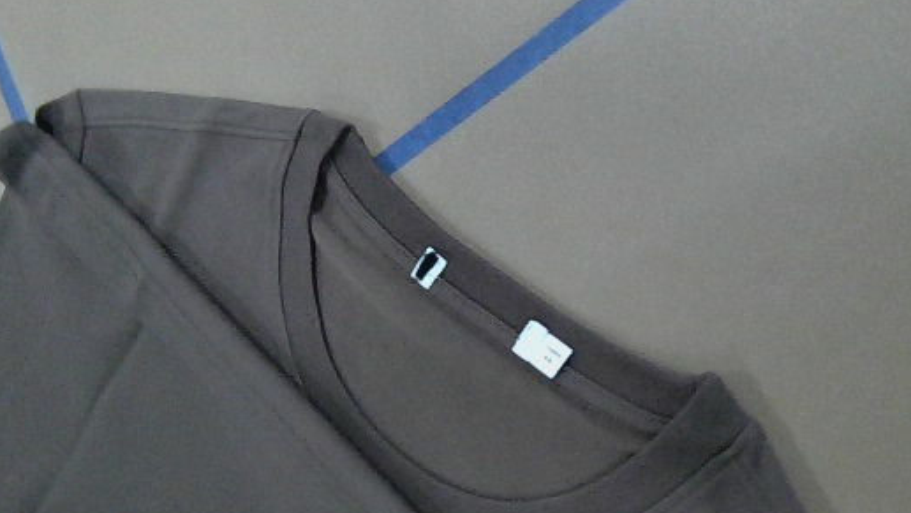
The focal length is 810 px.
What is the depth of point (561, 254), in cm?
28.4
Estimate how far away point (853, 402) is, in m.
0.25
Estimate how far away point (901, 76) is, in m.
0.24
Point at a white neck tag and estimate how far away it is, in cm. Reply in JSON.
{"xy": [538, 344], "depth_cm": 28.5}
